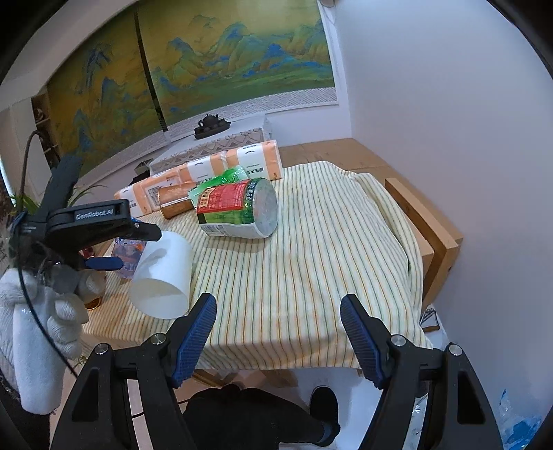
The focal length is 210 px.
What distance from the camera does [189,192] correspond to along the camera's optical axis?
0.376 m

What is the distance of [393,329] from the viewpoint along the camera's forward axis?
175 mm

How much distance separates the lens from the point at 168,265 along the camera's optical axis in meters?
0.216

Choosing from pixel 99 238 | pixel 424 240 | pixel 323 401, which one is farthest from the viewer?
pixel 323 401

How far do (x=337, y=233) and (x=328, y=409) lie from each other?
2.308ft

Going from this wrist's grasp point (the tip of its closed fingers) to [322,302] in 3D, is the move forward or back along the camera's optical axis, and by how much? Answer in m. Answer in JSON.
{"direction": "forward", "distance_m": 0.085}

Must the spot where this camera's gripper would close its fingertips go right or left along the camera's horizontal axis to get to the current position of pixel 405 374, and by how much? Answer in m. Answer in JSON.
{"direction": "right", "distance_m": 0.045}

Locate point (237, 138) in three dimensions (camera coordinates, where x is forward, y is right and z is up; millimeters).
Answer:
(1012, -206, 528)

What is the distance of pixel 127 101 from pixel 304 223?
2.067m

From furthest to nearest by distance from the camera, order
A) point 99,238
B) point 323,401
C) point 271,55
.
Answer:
point 271,55 > point 323,401 > point 99,238

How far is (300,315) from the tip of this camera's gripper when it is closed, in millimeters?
92

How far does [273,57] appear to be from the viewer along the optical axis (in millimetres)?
1212

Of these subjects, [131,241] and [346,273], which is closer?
[346,273]

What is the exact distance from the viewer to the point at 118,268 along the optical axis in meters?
0.234

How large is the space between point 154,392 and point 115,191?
2.533m

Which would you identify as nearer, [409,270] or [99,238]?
[99,238]

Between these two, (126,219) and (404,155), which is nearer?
(126,219)

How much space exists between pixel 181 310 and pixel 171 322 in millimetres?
24

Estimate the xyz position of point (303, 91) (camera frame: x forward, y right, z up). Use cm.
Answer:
(141.3, 21.2, 119.3)

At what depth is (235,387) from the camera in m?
0.716

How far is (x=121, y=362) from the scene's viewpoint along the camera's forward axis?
58 mm

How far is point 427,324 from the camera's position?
822mm

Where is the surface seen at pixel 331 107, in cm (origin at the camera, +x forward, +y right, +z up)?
(149.6, 45.4, 110.7)

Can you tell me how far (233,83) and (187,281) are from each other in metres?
1.719

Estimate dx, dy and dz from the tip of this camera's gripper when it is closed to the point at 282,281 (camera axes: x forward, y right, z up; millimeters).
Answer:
(119, 5, -13)

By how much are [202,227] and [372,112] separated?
4.563ft

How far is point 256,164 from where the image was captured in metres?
0.436
